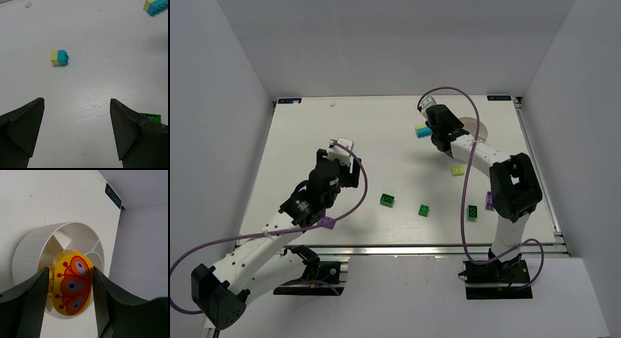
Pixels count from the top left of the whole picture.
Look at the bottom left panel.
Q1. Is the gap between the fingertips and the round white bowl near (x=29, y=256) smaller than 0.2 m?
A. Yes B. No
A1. A. Yes

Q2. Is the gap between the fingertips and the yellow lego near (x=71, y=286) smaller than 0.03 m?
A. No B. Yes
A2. B. Yes

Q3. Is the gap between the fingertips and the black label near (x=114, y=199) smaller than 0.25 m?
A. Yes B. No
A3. B. No

